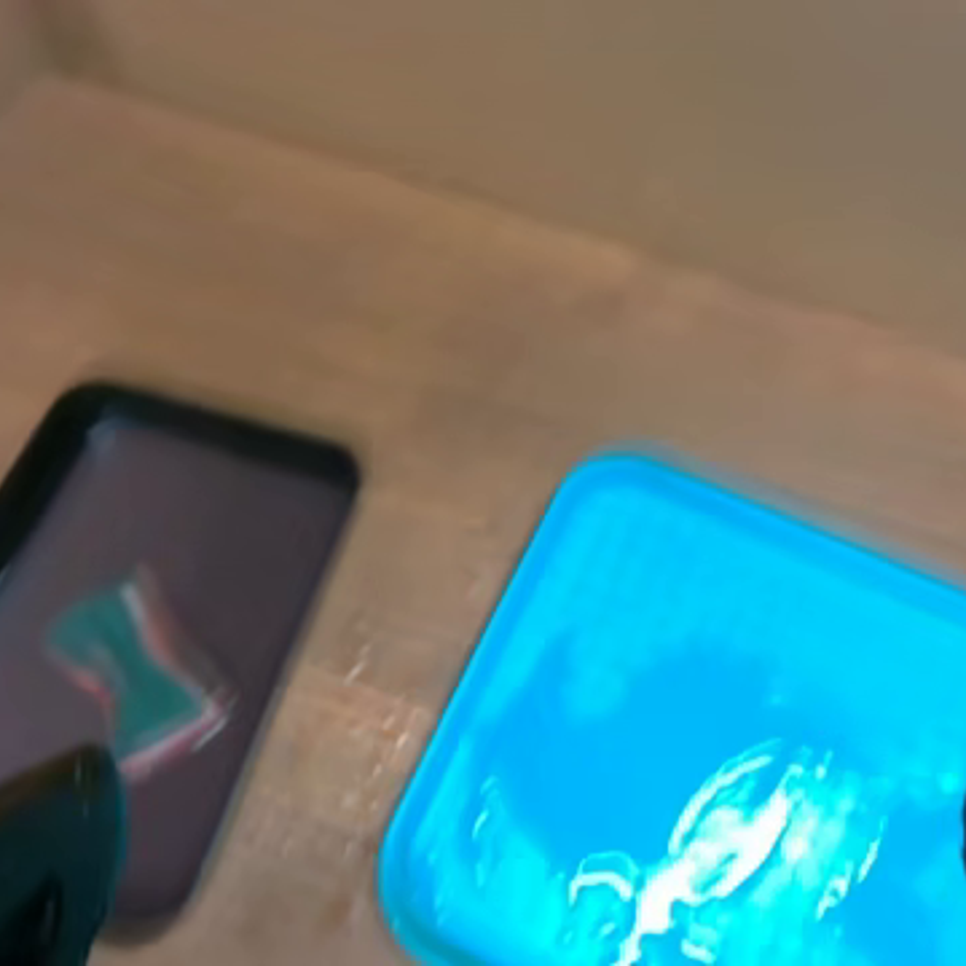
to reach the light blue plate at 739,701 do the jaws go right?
Yes
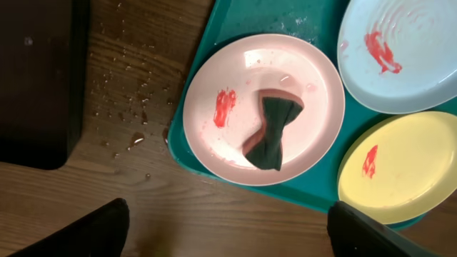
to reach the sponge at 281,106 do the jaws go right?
Yes
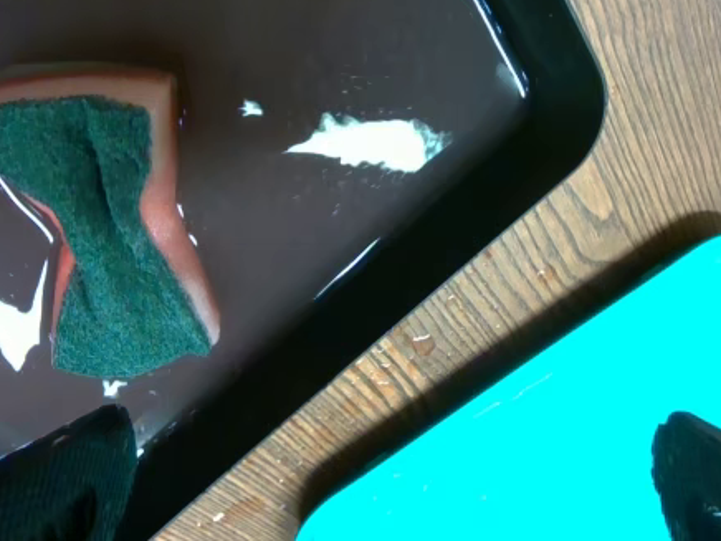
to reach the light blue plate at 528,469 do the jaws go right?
Yes
